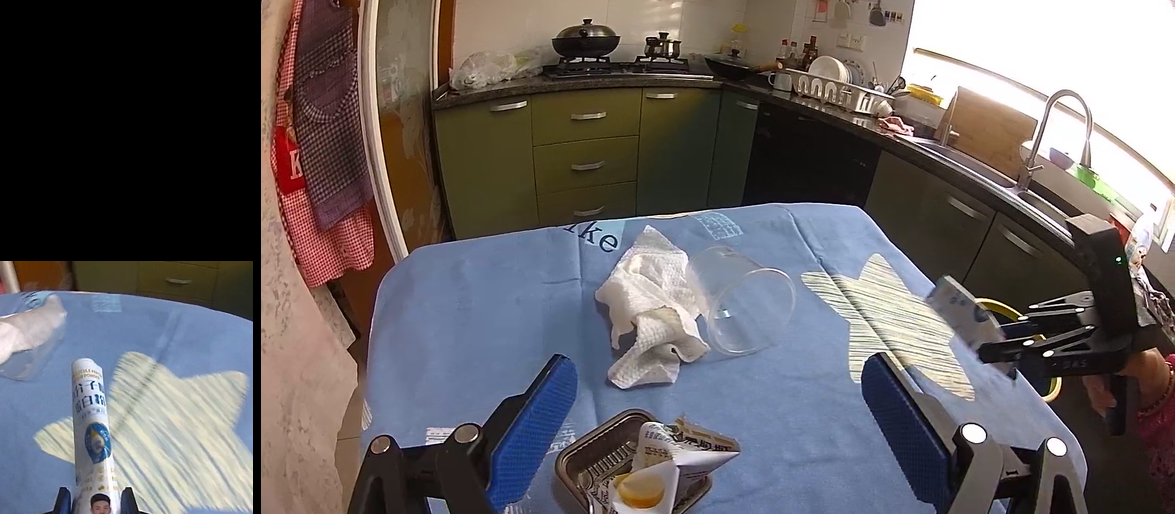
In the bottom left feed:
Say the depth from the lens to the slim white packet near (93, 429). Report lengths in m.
It's roughly 0.12 m from the lens.
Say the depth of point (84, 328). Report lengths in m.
It's roughly 0.32 m from the lens.
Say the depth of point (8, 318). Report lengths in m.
It's roughly 0.32 m from the lens.
